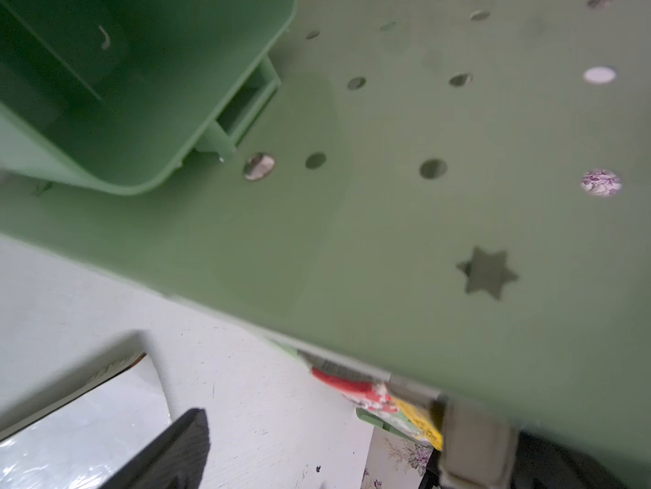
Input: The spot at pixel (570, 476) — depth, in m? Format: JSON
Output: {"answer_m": 0.062}
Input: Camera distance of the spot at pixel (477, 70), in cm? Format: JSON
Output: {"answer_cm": 8.4}
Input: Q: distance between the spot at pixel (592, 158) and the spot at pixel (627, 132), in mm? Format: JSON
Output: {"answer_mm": 10}
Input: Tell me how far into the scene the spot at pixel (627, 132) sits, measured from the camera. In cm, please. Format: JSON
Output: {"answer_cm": 6.0}
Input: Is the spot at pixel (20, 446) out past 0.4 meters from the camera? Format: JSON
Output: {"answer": false}
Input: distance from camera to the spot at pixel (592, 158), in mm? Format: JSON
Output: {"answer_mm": 60}
